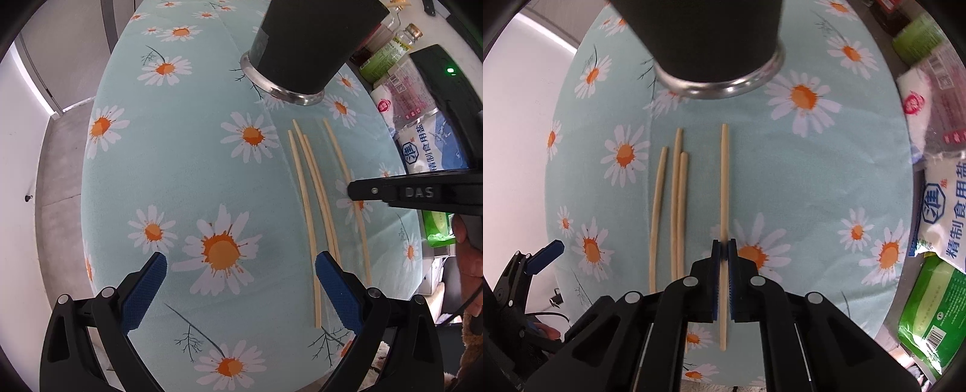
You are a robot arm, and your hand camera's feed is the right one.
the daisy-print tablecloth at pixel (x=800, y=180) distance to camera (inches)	4.9
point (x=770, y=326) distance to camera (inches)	2.1
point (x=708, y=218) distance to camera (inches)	5.3
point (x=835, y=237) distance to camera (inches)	4.9
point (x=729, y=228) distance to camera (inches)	5.3
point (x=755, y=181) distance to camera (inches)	5.1
